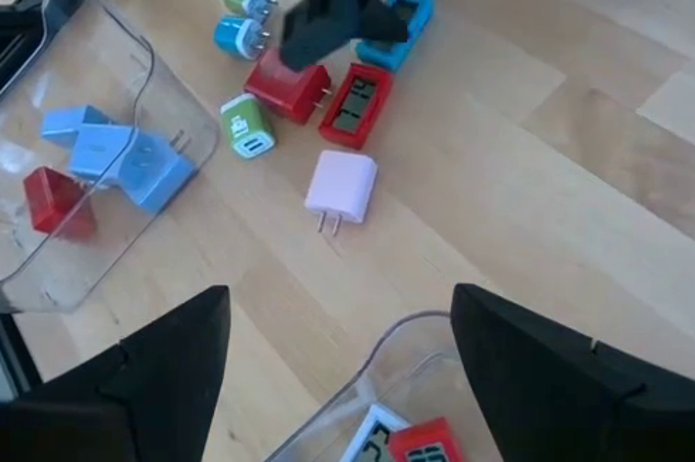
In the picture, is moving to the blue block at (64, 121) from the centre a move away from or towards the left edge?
towards
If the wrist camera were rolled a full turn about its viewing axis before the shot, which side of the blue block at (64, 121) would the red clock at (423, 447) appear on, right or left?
right
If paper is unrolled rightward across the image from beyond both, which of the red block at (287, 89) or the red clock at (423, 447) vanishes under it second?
the red clock
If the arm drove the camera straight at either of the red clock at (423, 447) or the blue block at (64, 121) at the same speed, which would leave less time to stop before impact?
the red clock
